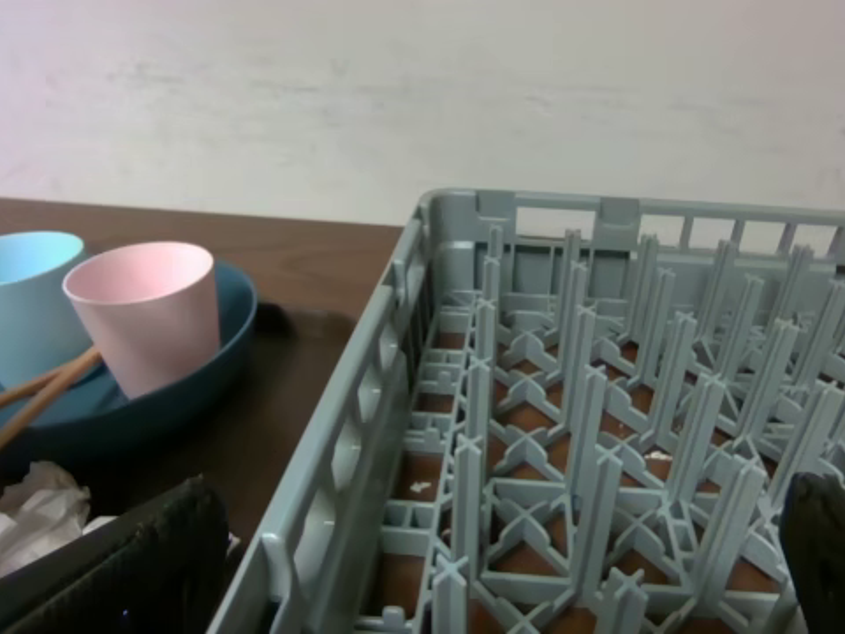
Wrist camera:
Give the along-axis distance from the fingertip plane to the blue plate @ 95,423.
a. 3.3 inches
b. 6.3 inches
b
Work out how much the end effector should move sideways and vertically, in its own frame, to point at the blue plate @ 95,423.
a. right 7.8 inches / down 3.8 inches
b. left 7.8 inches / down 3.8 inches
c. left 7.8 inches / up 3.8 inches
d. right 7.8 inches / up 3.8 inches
b
